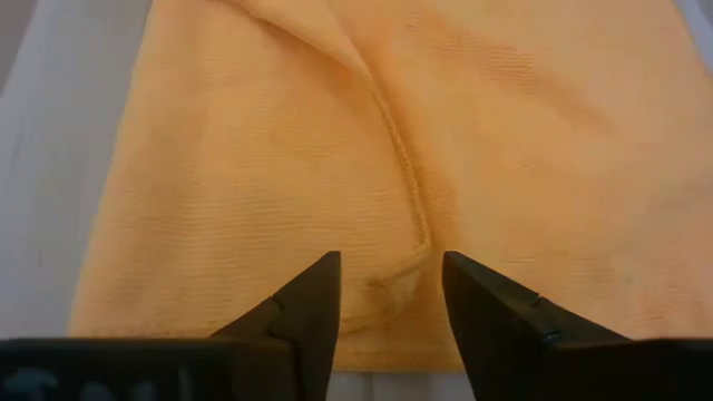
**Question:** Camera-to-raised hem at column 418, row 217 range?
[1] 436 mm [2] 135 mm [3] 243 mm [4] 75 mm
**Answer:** 2

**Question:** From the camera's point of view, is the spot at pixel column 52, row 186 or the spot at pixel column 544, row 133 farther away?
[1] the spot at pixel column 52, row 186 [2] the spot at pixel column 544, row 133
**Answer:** 2

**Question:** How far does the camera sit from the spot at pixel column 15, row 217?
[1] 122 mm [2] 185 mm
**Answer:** 1

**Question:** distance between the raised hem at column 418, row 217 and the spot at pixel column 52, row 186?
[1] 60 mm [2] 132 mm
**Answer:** 2

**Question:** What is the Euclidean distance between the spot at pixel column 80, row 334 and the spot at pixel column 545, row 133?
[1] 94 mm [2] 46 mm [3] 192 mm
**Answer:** 3

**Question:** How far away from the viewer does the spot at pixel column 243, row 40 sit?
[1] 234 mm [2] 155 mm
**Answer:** 2

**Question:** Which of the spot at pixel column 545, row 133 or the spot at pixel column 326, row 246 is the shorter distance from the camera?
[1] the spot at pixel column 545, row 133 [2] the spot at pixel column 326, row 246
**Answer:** 2

